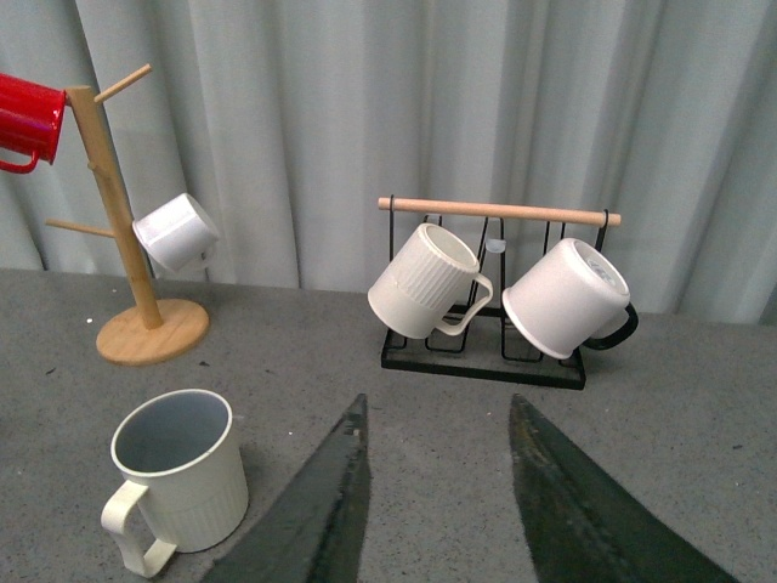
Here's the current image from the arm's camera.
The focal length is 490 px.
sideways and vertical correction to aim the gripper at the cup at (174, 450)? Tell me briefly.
Roughly 184 mm to the left and 234 mm down.
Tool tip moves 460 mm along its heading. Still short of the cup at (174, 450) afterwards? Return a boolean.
false
